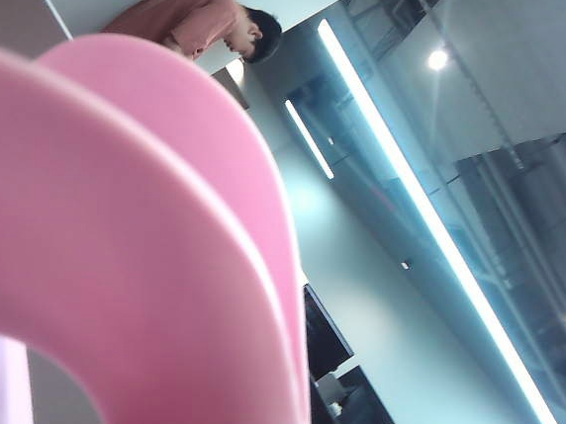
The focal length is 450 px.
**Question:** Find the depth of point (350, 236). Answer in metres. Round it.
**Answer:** Roughly 5.14 metres.

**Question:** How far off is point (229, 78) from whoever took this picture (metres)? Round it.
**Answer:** Looks like 5.56 metres.

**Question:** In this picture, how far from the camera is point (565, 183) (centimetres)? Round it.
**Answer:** Looks like 298 centimetres.

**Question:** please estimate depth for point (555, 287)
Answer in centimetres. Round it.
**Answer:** Around 341 centimetres.

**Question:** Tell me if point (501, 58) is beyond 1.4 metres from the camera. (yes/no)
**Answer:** yes

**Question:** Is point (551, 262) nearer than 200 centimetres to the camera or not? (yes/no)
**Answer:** no

